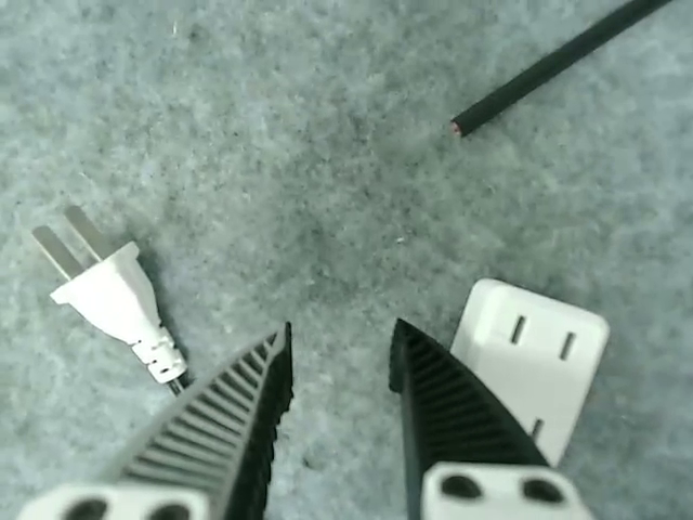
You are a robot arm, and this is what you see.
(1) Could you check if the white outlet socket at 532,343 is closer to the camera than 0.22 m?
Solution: Yes.
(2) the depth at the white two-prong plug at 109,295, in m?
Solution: Looking through the camera, the white two-prong plug at 109,295 is about 0.118 m away.
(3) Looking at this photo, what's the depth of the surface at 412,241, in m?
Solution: The estimated depth of the surface at 412,241 from the camera is 0.123 m.
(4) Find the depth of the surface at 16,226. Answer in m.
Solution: The range from the camera to the surface at 16,226 is 0.132 m.
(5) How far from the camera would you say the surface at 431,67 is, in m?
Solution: The estimated depth of the surface at 431,67 from the camera is 0.117 m.
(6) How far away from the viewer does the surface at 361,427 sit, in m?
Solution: The range from the camera to the surface at 361,427 is 0.130 m.
